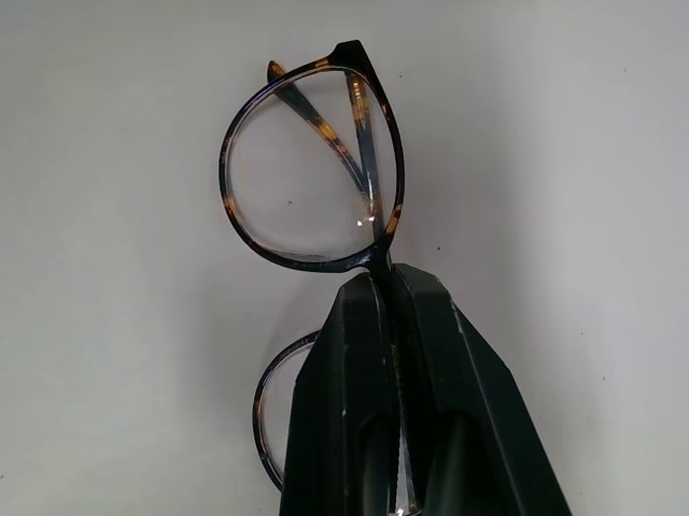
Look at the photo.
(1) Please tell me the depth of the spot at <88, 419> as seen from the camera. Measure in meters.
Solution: ~0.101 m
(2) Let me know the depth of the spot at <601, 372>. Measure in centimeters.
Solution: ~13.0 cm
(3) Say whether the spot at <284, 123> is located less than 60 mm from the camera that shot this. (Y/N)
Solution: N
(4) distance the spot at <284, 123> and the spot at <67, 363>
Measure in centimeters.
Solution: ~8.1 cm
